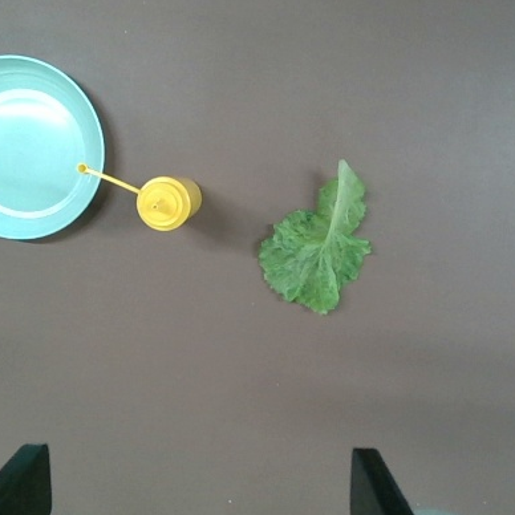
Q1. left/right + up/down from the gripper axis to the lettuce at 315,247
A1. 10.1 cm right and 3.9 cm up

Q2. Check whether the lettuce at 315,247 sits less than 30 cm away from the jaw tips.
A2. no

